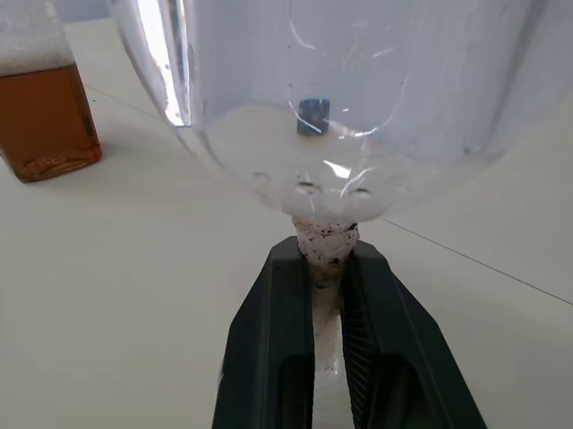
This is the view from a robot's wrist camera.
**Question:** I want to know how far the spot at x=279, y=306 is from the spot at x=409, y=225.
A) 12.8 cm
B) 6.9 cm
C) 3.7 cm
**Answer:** A

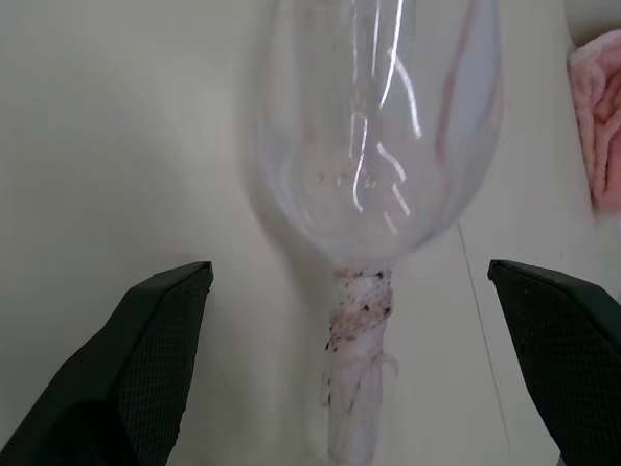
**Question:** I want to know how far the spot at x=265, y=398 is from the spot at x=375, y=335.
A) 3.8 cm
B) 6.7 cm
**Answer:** A

